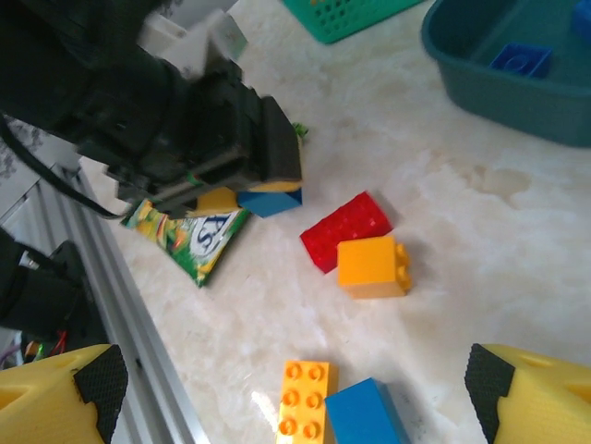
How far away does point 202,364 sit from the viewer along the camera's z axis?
0.962ft

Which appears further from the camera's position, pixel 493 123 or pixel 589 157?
pixel 493 123

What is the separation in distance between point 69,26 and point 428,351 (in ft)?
0.778

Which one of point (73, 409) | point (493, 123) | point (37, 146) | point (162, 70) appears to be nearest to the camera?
point (73, 409)

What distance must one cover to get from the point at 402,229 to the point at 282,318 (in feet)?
0.372

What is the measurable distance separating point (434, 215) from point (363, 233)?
0.177ft

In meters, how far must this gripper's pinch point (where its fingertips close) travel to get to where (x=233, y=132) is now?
0.122

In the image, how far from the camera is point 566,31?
281 mm

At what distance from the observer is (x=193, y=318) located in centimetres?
31.9

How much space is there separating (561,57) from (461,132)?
3.57 inches

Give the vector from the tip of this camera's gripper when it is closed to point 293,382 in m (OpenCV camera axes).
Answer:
(-0.002, 0.066, 0.141)

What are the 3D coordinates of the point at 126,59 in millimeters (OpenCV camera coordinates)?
(-71, -70, 151)

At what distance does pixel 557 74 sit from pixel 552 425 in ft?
0.961

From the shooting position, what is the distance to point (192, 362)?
29.9cm

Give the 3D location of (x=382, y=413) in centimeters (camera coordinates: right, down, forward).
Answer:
(4.6, 10.0, 19.1)

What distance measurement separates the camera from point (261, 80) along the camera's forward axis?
17.46 inches

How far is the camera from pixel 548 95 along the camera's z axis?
0.201 metres

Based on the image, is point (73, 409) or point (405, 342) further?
point (405, 342)

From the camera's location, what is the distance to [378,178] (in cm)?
30.0

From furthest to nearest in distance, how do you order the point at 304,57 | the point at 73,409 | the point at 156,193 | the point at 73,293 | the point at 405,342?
the point at 304,57
the point at 73,293
the point at 405,342
the point at 156,193
the point at 73,409

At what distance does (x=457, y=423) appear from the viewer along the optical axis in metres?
0.201

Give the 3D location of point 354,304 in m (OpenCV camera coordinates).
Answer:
(0.042, 0.056, 0.260)

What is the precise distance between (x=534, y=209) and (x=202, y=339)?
0.266 metres

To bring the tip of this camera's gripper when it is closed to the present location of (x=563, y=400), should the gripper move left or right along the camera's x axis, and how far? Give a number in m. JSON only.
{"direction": "right", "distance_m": 0.046}

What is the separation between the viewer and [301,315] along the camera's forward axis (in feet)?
0.899

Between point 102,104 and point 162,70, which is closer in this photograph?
point 102,104

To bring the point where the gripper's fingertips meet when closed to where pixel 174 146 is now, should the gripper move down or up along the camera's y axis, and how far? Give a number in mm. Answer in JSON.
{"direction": "up", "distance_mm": 74}
